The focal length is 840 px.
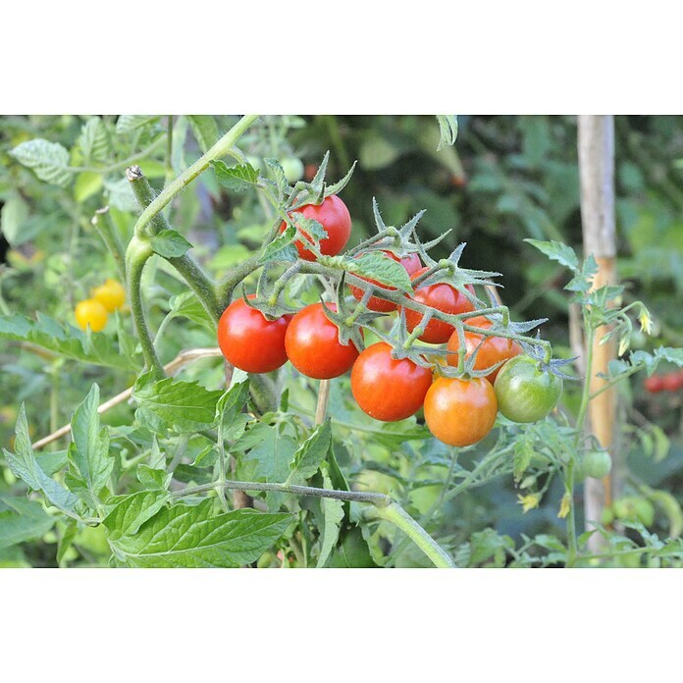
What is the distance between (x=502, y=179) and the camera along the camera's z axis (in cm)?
208

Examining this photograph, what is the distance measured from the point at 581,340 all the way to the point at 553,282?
104 cm

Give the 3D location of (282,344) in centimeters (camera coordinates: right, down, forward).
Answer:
(-3, 0, 48)

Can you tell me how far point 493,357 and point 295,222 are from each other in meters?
0.13

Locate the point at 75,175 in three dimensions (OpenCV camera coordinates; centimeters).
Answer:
(-33, -21, 104)

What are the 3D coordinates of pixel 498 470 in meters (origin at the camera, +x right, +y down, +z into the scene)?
(0.12, 0.10, 0.64)

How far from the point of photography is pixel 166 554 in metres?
0.42

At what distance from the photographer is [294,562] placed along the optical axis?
567mm

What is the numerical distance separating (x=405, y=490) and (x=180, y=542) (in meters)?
0.25

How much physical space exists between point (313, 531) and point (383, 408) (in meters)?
0.15

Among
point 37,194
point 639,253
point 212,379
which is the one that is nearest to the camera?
point 212,379

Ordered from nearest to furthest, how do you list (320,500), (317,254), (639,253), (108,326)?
1. (317,254)
2. (320,500)
3. (108,326)
4. (639,253)

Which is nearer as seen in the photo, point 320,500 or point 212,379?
point 320,500

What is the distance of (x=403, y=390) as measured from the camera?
1.44 ft

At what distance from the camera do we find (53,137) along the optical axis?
1.20 metres

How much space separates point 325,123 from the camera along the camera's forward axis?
78.8 inches

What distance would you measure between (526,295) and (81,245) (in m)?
1.15

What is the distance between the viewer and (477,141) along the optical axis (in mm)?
2201

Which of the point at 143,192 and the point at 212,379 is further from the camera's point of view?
the point at 212,379

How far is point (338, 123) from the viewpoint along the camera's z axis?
2.03 m

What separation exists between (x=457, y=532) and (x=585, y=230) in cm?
52

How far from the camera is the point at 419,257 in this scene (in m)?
0.49

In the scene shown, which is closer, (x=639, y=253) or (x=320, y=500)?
(x=320, y=500)
